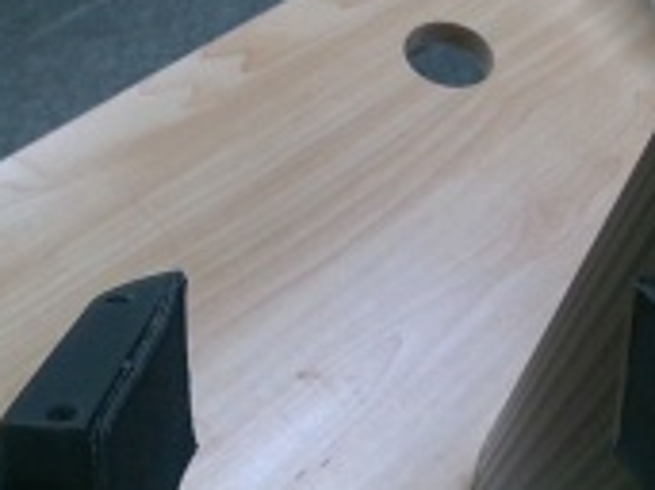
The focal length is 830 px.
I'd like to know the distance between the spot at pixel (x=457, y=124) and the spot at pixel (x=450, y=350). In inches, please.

about 5.1 inches

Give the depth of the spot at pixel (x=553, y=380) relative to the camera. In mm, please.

about 228 millimeters

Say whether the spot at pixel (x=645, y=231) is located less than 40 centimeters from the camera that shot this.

yes

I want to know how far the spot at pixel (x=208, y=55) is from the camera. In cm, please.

about 44.1 centimeters

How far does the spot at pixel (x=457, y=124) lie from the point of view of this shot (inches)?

about 17.0 inches

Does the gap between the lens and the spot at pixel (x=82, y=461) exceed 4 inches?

no

